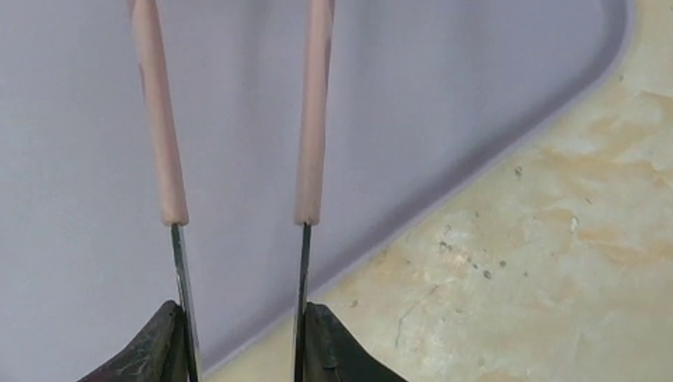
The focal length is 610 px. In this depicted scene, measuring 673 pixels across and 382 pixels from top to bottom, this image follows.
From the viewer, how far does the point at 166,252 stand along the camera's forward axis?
9.61 inches

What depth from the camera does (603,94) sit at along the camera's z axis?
25.2 centimetres

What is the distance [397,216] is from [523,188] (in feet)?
0.169

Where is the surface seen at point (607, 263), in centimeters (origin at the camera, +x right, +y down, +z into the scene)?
(10.8, 2.9, 25.3)

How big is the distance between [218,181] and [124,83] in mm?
55

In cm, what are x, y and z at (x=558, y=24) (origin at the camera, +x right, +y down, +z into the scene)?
(8.5, -6.4, 24.9)

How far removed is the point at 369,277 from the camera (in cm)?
24.9

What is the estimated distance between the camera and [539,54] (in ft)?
0.818

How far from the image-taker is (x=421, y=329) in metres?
0.251

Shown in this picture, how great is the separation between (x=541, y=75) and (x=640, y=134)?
0.045 metres

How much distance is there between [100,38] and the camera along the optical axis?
241mm

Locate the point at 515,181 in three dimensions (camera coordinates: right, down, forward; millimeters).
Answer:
(70, -3, 251)

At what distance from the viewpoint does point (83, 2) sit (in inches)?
9.45

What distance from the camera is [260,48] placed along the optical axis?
0.244 meters

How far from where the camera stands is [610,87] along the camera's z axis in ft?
0.828

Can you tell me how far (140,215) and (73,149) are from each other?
0.039 m

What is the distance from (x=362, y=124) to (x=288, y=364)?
10.3cm

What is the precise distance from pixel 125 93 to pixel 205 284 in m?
0.084
